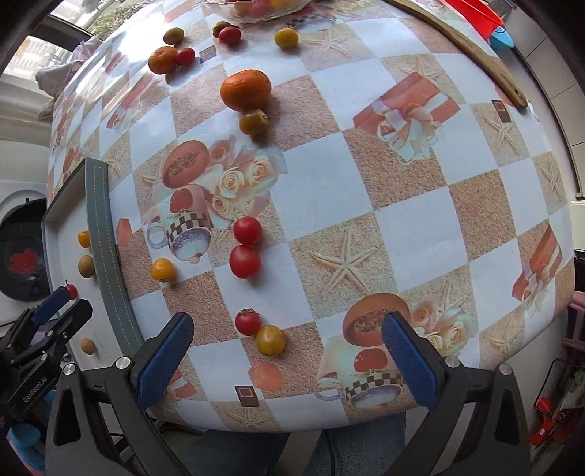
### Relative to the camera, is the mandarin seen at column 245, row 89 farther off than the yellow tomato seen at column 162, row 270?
No

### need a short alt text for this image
Small fruits scattered on a patterned tablecloth

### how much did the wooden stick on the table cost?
Can't tell, the photo doesn't show what it cost.

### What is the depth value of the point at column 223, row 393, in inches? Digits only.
7.1

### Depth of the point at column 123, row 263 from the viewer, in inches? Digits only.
7.8

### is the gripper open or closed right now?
It's open, with the fingers spread apart.

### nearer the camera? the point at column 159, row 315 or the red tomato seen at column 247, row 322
red tomato seen at column 247, row 322

